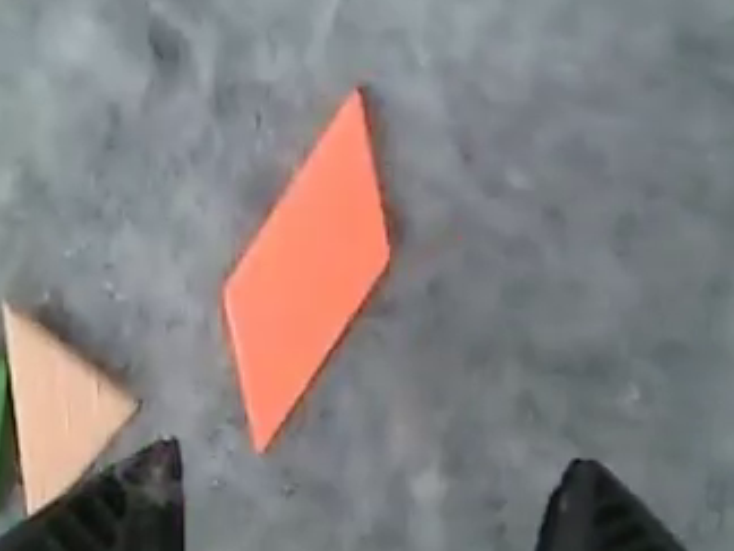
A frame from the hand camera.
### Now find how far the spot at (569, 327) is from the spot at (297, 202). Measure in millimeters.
66 mm

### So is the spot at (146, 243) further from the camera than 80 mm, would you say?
Yes

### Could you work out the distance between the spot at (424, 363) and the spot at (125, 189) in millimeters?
73 mm

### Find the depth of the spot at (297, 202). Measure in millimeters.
207 mm

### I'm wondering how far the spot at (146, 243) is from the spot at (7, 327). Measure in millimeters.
32 mm

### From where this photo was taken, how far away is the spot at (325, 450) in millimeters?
220 mm

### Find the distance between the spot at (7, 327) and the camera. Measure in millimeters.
197 mm

